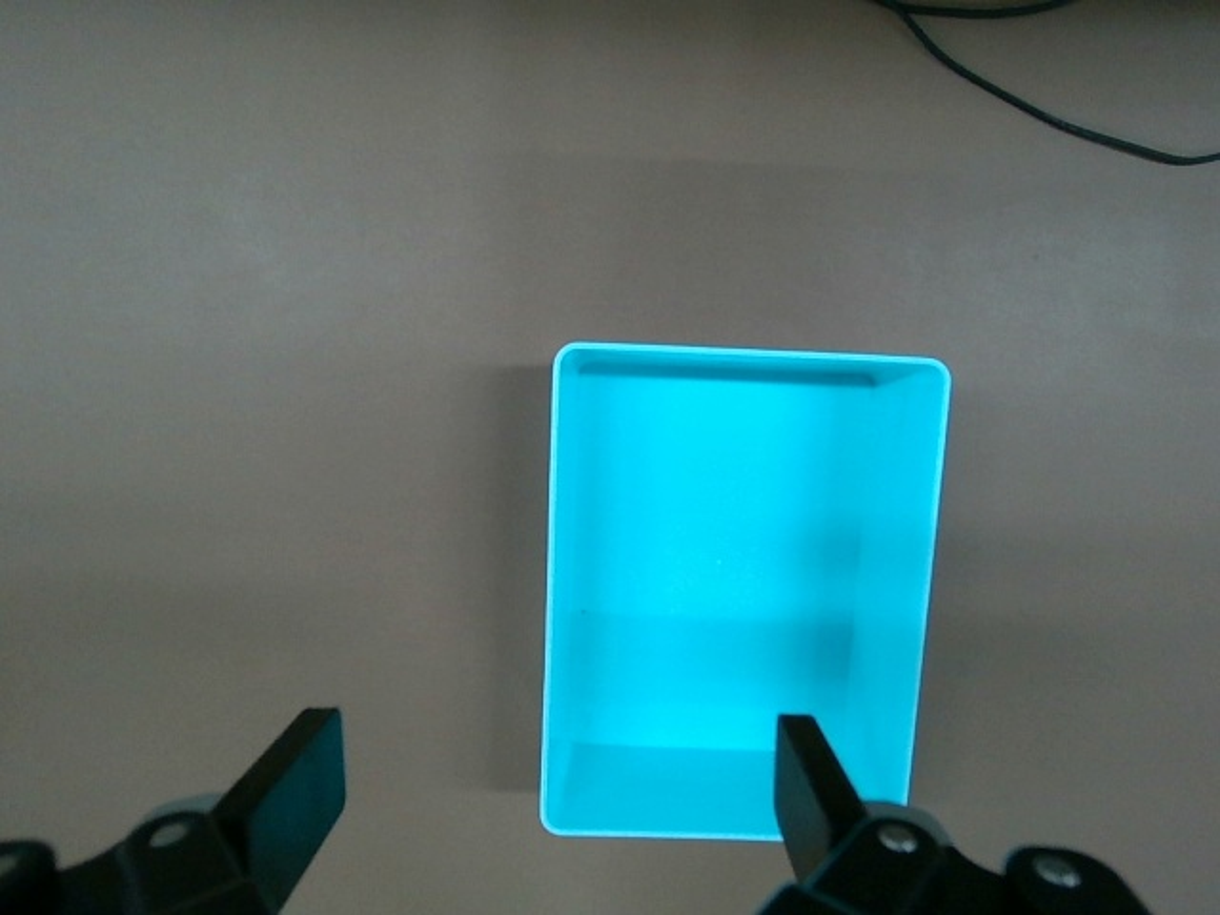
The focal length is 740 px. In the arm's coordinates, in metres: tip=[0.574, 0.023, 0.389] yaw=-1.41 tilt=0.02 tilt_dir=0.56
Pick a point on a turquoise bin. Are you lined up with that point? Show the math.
Turquoise bin: at (742, 591)
Where the gripper would land: (598, 487)
Offset right in the picture ~ 0.109 m
Offset up in the picture ~ -0.083 m
Picture right, in the arm's axes = (cos(yaw), sin(yaw)) = (cos(-1.41), sin(-1.41)) = (0.160, -0.987)
Picture up, in the arm's axes = (-sin(yaw), cos(yaw)) = (0.987, 0.160)
Move = offset right * picture right + offset up * picture up = 0.109 * (0.160, -0.987) + (-0.083) * (0.987, 0.160) = (-0.064, -0.121) m
Target = tip + move = (0.574, 0.023) + (-0.064, -0.121) = (0.510, -0.098) m
Length of the move = sqrt((-0.064)**2 + (-0.121)**2) = 0.137 m
Lined up (within 0.02 m)? 0.137 >= 0.02, so no
